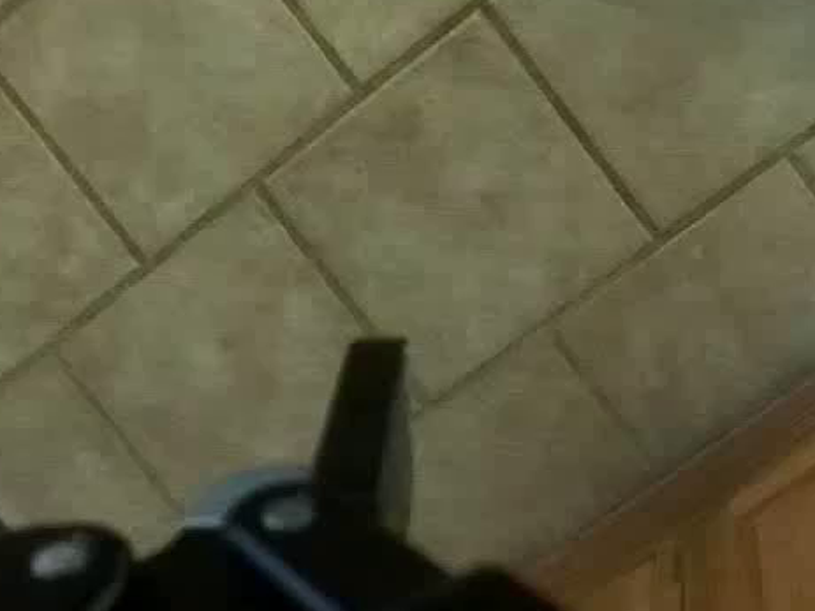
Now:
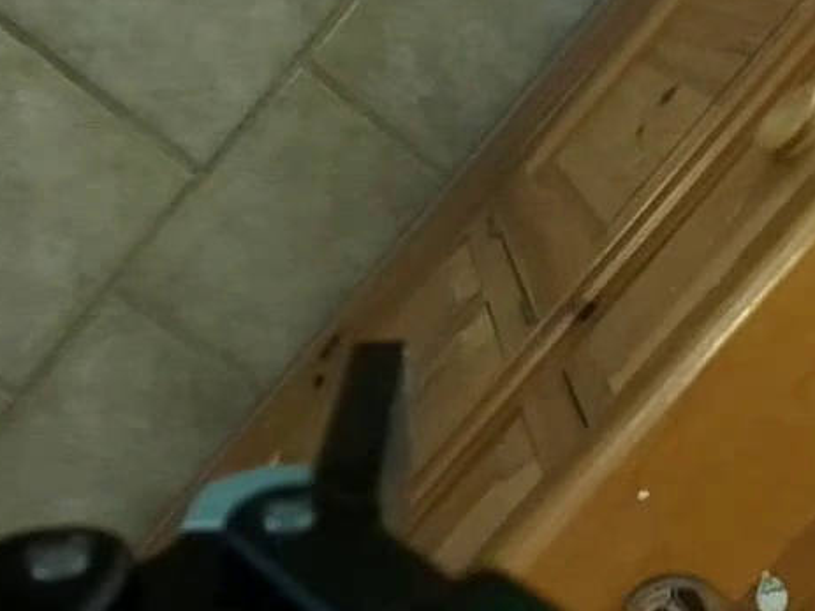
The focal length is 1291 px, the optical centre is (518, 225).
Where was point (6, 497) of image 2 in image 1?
out of view
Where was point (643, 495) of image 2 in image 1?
out of view
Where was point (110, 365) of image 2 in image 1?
hidden
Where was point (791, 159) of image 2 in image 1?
out of view
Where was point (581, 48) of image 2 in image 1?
out of view
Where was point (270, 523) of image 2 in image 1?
on the gripper
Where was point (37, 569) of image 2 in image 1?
on the gripper
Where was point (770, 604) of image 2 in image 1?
out of view
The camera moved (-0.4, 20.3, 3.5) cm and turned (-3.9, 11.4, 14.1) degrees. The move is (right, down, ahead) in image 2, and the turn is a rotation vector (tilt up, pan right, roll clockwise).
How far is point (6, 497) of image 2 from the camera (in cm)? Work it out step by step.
Match in image 1: out of view, so can't triangulate
Estimated depth ≈ 134.4 cm
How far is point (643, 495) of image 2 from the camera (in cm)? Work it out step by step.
Match in image 1: out of view, so can't triangulate
Estimated depth ≈ 49.9 cm
